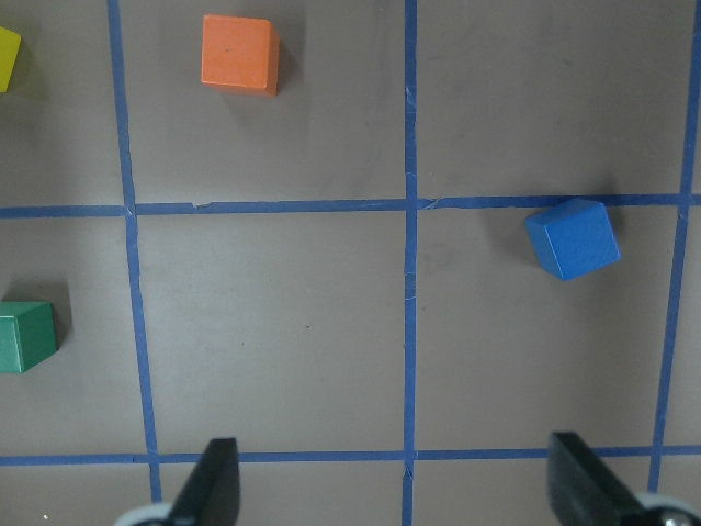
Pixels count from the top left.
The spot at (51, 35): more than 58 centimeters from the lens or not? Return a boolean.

false

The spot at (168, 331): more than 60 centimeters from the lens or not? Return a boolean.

false

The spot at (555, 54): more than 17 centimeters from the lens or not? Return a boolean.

true

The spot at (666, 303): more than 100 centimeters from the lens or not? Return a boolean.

false

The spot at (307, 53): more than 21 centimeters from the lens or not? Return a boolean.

true

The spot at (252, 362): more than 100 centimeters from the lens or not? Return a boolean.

false

